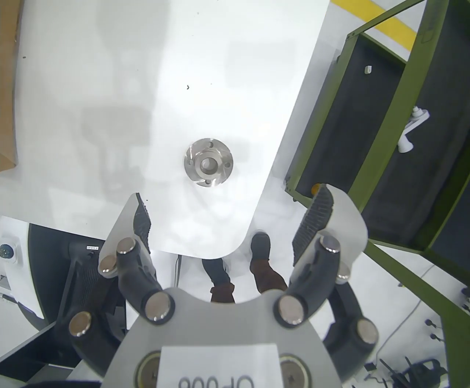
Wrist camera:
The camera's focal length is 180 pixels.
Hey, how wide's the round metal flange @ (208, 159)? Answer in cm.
5.7

